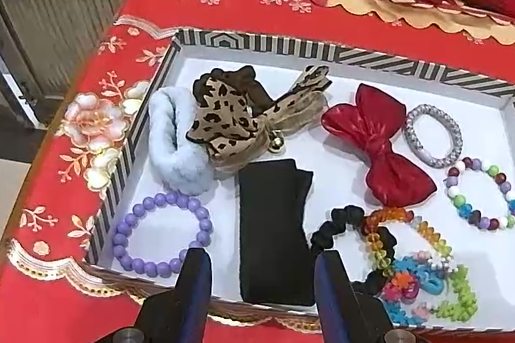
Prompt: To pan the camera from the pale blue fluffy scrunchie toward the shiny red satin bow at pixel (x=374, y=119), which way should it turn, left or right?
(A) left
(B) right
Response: (B) right

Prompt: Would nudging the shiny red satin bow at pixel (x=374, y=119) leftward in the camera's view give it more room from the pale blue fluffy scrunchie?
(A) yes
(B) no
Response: (B) no

